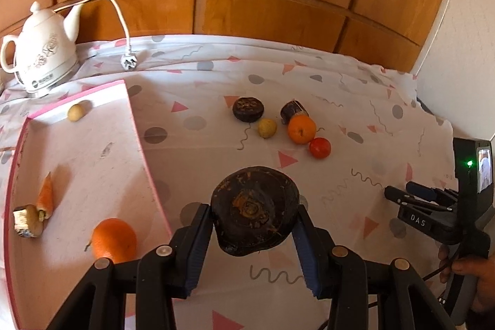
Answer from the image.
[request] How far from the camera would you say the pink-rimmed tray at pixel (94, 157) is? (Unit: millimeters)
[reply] 206 mm or so.
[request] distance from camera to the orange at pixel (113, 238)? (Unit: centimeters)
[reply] Roughly 12.4 cm.
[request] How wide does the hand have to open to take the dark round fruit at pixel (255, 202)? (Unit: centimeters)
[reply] My estimate is 4.2 cm.
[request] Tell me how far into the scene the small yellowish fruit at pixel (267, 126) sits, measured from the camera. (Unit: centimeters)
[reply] I'd estimate 28.0 cm.
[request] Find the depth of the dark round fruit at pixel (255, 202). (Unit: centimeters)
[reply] Its depth is about 9.9 cm.
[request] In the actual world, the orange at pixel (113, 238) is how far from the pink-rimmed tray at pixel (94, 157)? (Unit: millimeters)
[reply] Approximately 131 mm.
